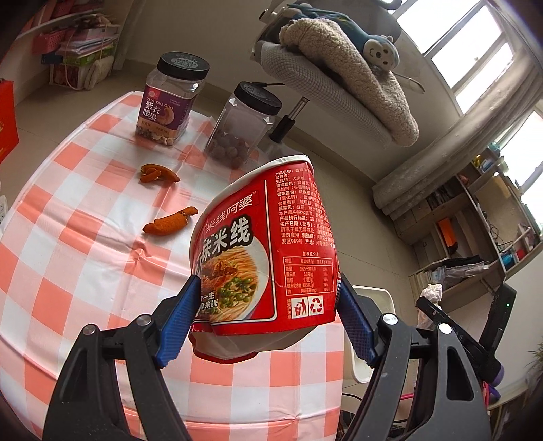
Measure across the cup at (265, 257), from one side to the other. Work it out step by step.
Real size ≈ 7.4 cm
Edges: (194, 279), (333, 238)
Size in the image = sqrt((333 - 194)^2 + (279 - 238)^2) = 145 px
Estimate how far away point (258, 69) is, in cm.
94.1
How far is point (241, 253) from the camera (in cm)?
9.2
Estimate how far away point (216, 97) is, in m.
1.066
